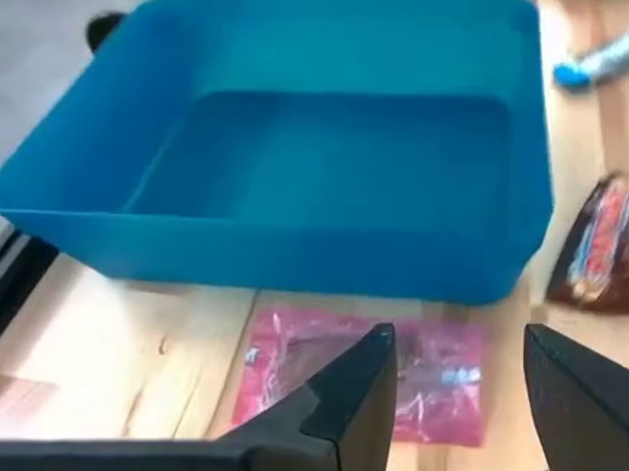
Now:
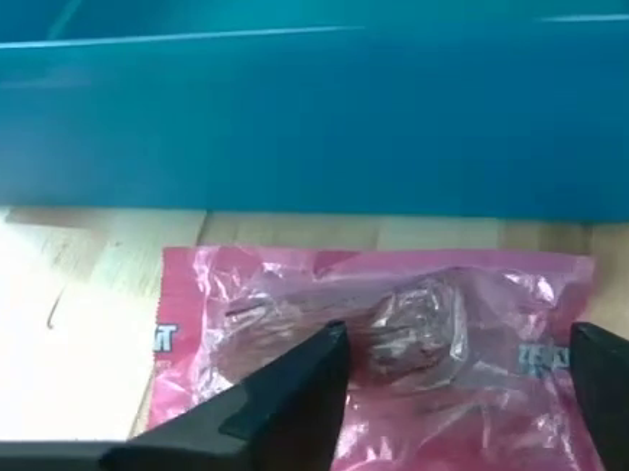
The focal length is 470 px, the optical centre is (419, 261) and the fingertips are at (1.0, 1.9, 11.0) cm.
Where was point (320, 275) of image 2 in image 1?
[333, 327]
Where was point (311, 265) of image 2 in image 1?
[329, 322]
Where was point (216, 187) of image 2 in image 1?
[265, 277]
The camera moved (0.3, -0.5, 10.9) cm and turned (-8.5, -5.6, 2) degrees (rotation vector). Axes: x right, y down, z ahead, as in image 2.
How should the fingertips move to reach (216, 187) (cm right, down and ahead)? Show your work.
Same point in image 1: (265, 277)
Lens distortion: small
With the camera's turn undone = (265, 277) rotated by (8.5, 5.6, -2) degrees = (313, 212)
Shift in x = 313 - 216 = 97 px
Pixels from centre = 313 - 419 = -106 px
Depth = (focal length × move right - pixels from centre × move ahead) / shift = (470 × 0.3 - (-106) × 10.9) / 97 = (141 - (-1155.4)) / 97 = 1296.4 / 97 = 13.4 cm
Right of the camera = (x - centre x) × depth / focal length = (216 - 419) × 13.4 / 470 = -5.8 cm
Down from the camera = (y - centre y) × depth / focal length = (187 - 261) × 13.4 / 470 = -2.1 cm
From the fingertips = (right, down, depth) - fingertips = (-5.8, -2.1, 13.4) - (1.0, 1.9, 11.0) = (-6.8, -4.0, 2.4) cm
Is that point where the fingertips would close? no
